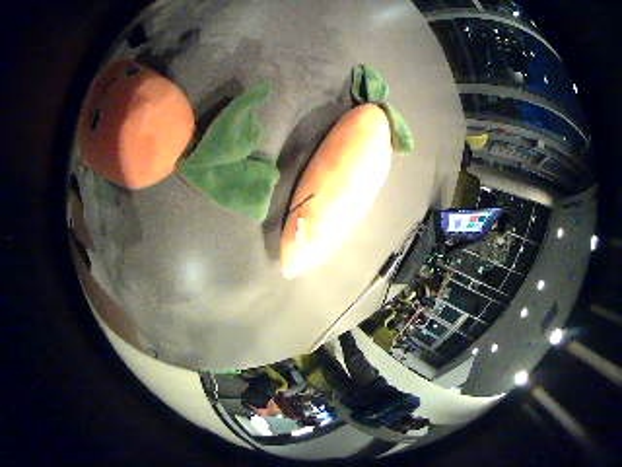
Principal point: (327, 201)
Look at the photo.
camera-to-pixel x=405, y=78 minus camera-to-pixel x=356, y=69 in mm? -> roughly 56 millimetres
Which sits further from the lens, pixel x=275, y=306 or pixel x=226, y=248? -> pixel x=275, y=306
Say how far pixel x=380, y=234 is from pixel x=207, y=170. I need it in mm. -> roughly 250 millimetres
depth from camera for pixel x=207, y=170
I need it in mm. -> roughly 60 millimetres
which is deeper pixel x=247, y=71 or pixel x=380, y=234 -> pixel x=380, y=234
